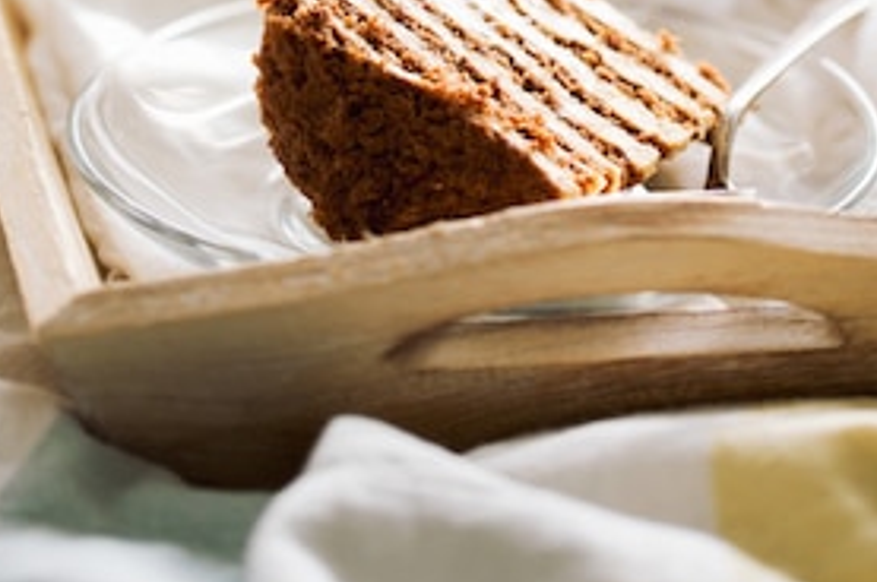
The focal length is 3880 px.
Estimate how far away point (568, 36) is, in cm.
86.5
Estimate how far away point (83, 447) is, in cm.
80.7
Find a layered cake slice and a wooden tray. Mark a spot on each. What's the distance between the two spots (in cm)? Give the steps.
Layered cake slice: pixel (460, 77), depth ≈ 83.0 cm
Wooden tray: pixel (561, 368), depth ≈ 80.1 cm
Gap across the image ≈ 6.2 cm
Depth gap = 83.0 - 80.1 = 2.9 cm
Distance = √(gap across the image² + depth gap²) = √(6.2² + 2.9²) = 6.8 cm
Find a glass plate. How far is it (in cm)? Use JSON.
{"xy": [251, 210], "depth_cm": 85.6}
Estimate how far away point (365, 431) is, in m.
0.781
